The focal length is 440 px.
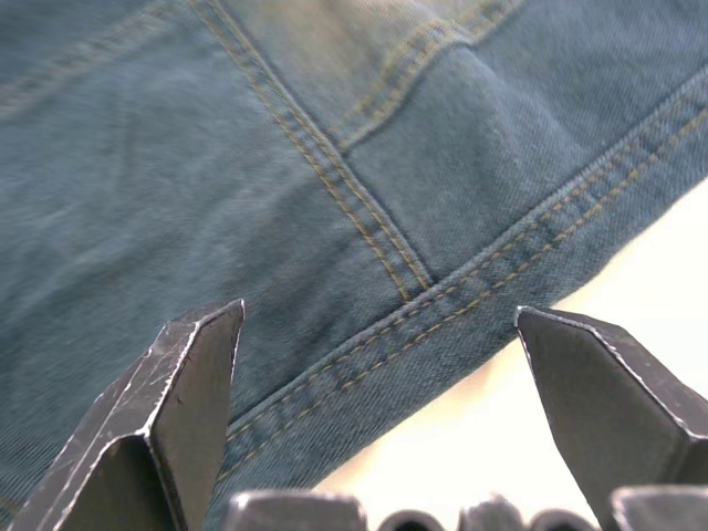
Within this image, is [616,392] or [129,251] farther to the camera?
[129,251]

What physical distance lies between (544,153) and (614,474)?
8.6cm

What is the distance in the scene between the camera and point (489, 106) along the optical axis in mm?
129

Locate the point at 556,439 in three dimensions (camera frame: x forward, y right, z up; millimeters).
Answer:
(87, 41, -36)

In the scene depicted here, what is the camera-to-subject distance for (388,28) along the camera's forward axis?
14.4cm

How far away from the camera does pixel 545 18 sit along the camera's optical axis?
140 mm

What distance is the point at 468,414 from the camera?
0.362ft

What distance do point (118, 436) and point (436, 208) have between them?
9.6 centimetres

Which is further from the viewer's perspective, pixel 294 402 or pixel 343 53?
pixel 343 53

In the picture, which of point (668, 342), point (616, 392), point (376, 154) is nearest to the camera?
point (616, 392)

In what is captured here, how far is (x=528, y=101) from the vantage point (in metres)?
0.133

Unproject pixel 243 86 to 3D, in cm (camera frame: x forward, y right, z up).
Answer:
(15.3, -3.9, 6.3)

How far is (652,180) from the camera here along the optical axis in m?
0.121

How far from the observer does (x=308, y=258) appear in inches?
4.96

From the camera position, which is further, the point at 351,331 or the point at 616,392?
the point at 351,331

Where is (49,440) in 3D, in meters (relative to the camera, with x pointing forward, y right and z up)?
(0.120, -0.086, -0.050)

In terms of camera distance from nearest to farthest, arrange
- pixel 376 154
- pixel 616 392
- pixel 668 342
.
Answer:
pixel 616 392 < pixel 668 342 < pixel 376 154

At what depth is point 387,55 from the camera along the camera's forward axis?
143 millimetres

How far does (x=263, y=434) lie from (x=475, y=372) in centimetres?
5.7

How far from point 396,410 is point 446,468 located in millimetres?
18

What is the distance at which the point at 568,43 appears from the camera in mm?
138

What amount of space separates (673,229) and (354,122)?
9.6cm
